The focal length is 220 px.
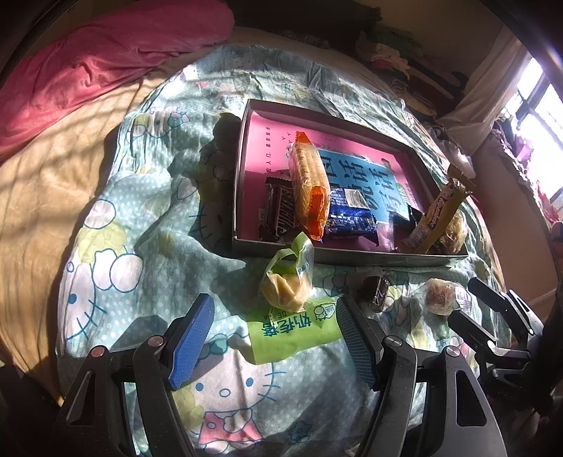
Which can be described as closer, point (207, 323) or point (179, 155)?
point (207, 323)

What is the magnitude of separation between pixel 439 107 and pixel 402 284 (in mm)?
1887

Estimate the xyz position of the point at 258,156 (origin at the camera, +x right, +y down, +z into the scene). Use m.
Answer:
(-0.022, -0.095, 0.233)

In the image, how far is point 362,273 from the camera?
19.1cm

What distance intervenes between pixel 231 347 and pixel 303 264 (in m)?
0.079

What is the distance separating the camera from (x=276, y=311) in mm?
157

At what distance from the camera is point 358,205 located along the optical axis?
0.200 meters

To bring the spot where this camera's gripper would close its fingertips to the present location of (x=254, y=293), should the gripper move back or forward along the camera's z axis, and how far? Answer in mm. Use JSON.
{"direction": "forward", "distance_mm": 23}

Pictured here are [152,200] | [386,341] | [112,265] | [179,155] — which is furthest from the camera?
[179,155]

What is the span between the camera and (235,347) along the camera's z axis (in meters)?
0.139

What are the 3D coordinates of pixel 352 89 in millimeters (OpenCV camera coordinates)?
(201, -406, 453)

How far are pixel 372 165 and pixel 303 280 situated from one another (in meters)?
0.237

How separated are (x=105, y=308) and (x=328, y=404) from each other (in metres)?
0.180

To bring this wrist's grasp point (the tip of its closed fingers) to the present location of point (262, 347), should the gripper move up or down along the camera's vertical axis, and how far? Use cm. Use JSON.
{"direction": "down", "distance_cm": 4.1}

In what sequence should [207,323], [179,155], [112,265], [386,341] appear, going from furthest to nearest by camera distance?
1. [179,155]
2. [112,265]
3. [207,323]
4. [386,341]

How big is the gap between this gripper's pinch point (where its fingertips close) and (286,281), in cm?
1.6

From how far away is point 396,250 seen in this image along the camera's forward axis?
0.709ft

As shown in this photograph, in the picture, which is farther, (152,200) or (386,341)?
(152,200)

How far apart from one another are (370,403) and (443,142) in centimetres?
161.6

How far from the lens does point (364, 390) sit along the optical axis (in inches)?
5.69

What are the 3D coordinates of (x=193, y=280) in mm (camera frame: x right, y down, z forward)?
(-58, 27, 141)

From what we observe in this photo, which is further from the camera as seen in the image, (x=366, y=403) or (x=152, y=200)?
(x=152, y=200)

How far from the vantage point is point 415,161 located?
1.039 ft

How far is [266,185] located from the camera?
0.206m

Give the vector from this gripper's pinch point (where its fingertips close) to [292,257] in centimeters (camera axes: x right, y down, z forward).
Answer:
(1.1, -2.3, 1.3)

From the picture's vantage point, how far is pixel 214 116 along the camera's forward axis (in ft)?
0.804
